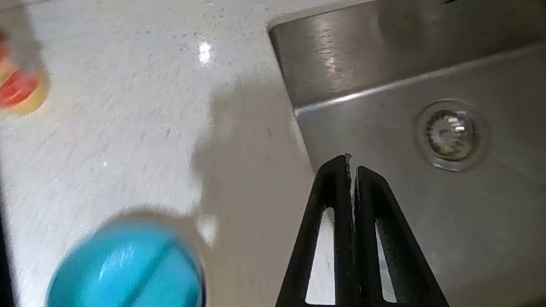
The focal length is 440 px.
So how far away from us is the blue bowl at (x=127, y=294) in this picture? around 0.39 m
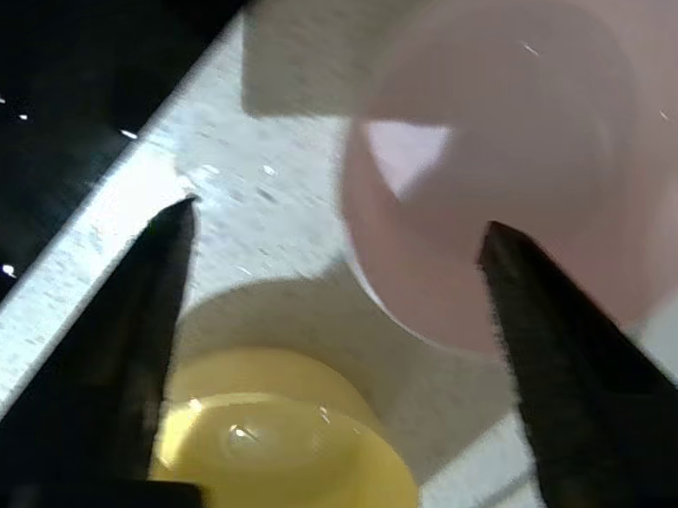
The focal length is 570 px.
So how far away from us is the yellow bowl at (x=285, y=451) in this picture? around 0.25 m
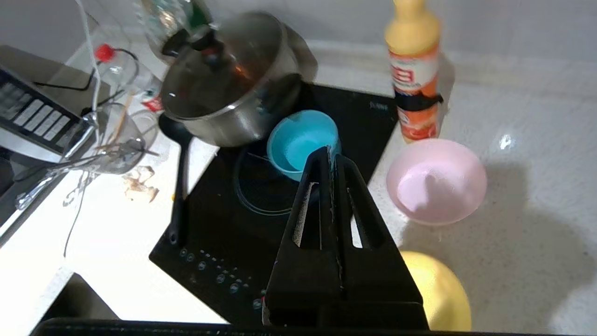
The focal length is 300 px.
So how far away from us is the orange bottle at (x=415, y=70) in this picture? around 0.34 m
